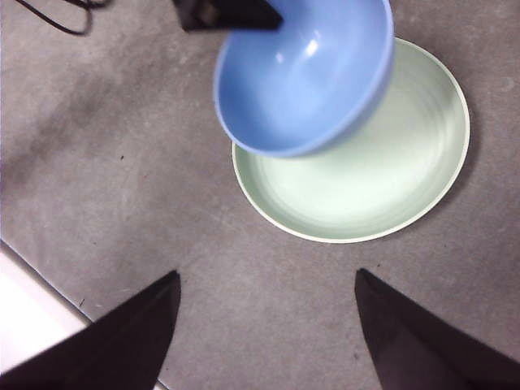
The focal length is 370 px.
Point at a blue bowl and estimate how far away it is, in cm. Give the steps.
Pixel: (305, 73)
Endpoints: (214, 78), (389, 78)
Size in the image = 389 − 214 = 175 px
Actual size ≈ 12.6 cm
Distance from the camera = focal length × actual size ÷ size in the image = 370 × 12.6 ÷ 175 = 26.6 cm
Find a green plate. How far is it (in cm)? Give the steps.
Pixel: (366, 178)
Endpoints: (265, 218), (462, 93)
Size in the image = √((462 − 265)² + (218 − 93)²) = 233 px
Actual size ≈ 19.0 cm
Distance from the camera = focal length × actual size ÷ size in the image = 370 × 19.0 ÷ 233 = 30.2 cm
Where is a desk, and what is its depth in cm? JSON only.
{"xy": [105, 163], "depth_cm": 41.8}
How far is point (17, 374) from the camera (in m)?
0.069
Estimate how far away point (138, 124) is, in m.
0.423
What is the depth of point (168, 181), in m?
0.385
